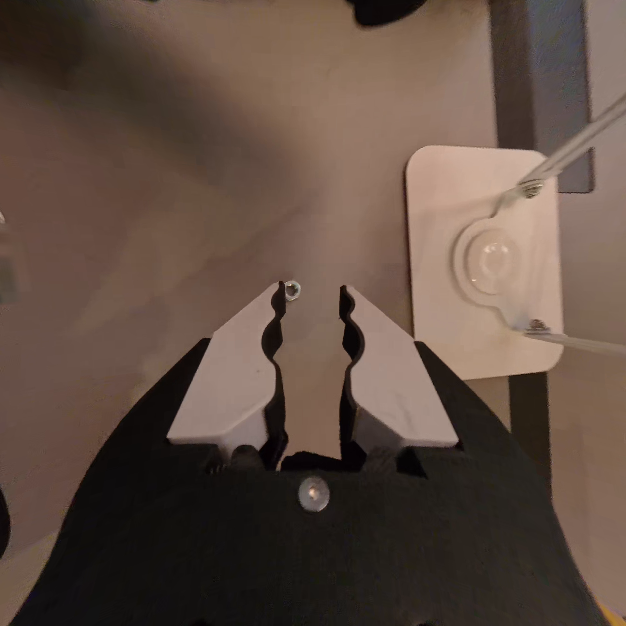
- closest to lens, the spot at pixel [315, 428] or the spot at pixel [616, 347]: The spot at pixel [616, 347].
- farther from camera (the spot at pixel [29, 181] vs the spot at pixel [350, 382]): The spot at pixel [29, 181].
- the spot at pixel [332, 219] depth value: 240 millimeters.
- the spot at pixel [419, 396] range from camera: 74 millimeters.
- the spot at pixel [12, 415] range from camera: 197 millimeters.
